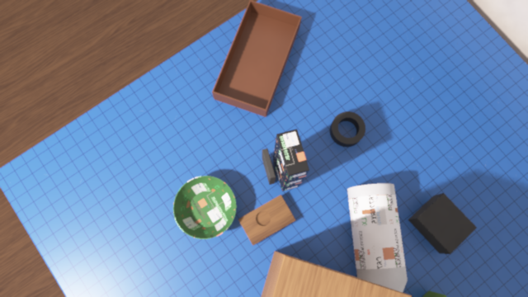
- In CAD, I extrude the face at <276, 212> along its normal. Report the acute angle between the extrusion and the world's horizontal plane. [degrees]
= 90
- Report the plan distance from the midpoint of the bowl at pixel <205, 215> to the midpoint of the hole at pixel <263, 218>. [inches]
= 3.3
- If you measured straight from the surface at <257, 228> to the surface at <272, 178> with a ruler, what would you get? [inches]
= 3.1
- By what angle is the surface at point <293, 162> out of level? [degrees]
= 0
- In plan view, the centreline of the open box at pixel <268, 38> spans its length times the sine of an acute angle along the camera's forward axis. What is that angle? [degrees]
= 70
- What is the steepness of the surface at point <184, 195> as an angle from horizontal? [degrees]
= 60
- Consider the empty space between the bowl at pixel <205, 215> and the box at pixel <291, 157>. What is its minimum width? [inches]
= 2.7
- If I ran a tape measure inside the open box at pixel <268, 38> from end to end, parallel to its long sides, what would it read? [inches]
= 6.4
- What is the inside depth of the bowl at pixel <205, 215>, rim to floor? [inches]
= 1.1
